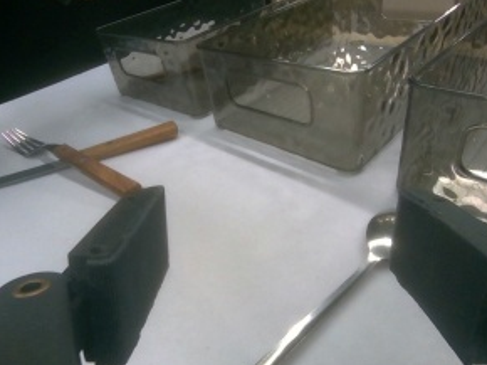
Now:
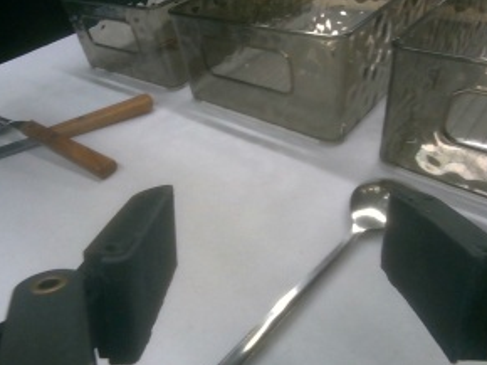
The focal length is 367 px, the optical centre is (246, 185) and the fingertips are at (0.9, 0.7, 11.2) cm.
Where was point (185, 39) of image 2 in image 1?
[210, 71]
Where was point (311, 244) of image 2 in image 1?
[327, 271]
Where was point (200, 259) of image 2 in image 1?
[218, 283]
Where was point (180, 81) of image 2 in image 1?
[204, 110]
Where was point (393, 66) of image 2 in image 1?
[410, 102]
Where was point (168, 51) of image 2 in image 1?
[194, 82]
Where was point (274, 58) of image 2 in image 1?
[295, 90]
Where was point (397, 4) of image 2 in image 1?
[414, 42]
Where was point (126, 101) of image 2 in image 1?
[153, 128]
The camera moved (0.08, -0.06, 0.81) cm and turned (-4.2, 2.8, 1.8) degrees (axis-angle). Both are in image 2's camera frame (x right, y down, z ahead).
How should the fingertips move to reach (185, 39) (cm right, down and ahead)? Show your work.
In image 1: (210, 71)
Lens distortion: small
With the camera's turn undone = (210, 71) rotated by (4.2, -2.8, -1.8) degrees = (186, 41)
Shift in y = 41 − 39 = 2 px, too small to triangulate
Depth ≈ 28.6 cm
Right of the camera = (x − centre x) × depth / focal length = (185 − 246) × 28.6 / 367 = -4.8 cm
Down from the camera = (y − centre y) × depth / focal length = (39 − 185) × 28.6 / 367 = -11.4 cm
Offset = (right, down, depth) − fingertips = (-4.8, -11.4, 28.6) − (0.9, 0.7, 11.2) = (-5.7, -12.1, 17.4) cm
Between the fingers? no
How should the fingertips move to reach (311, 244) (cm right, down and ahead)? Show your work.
In image 1: (327, 271)
Lens distortion: small
With the camera's turn undone = (327, 271) rotated by (4.2, -2.8, -1.8) degrees = (310, 240)
Shift in y = 240 − 244 = -4 px, too small to triangulate
Depth ≈ 19.6 cm
Right of the camera = (x − centre x) × depth / focal length = (311 − 246) × 19.6 / 367 = 3.5 cm
Down from the camera = (y − centre y) × depth / focal length = (244 − 185) × 19.6 / 367 = 3.2 cm
Offset = (right, down, depth) − fingertips = (3.5, 3.2, 19.6) − (0.9, 0.7, 11.2) = (2.6, 2.5, 8.4) cm
Between the fingers? no
